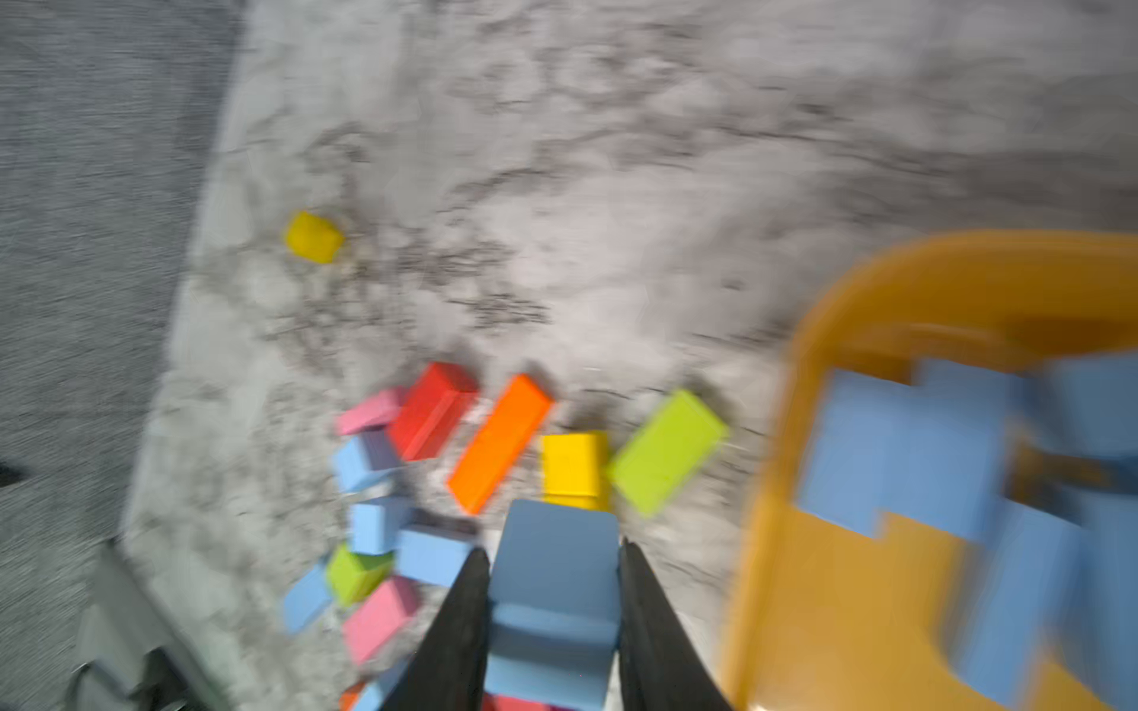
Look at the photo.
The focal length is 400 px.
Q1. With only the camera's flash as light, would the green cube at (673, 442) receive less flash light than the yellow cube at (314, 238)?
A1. no

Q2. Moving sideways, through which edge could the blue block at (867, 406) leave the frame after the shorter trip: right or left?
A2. right

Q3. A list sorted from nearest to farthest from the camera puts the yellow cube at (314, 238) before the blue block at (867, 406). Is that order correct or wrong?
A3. wrong

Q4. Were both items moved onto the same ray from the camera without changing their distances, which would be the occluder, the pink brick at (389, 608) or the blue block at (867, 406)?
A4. the blue block

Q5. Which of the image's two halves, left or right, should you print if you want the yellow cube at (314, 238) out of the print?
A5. right

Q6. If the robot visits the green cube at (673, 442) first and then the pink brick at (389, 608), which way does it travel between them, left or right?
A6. left

